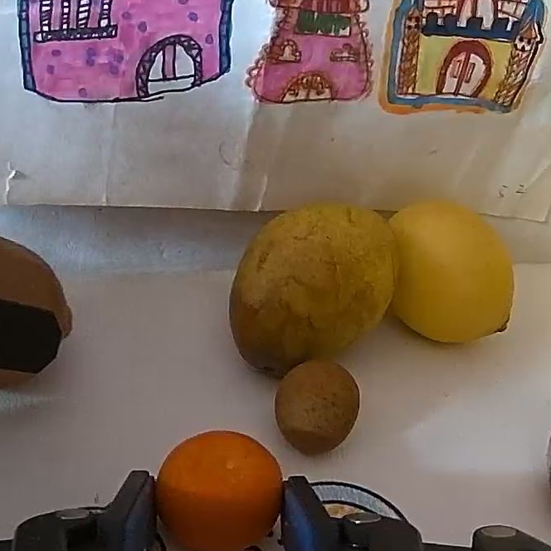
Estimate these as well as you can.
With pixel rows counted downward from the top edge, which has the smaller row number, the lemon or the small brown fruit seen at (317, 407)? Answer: the lemon
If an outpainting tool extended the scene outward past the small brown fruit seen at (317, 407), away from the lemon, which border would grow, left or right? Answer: left
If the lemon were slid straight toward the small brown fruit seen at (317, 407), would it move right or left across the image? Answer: left
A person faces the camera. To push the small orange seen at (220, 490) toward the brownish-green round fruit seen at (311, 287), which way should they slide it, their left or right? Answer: left
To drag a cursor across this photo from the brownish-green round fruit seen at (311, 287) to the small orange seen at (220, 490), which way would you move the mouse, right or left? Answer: left
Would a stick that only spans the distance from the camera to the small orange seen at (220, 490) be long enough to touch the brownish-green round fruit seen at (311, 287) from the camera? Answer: no
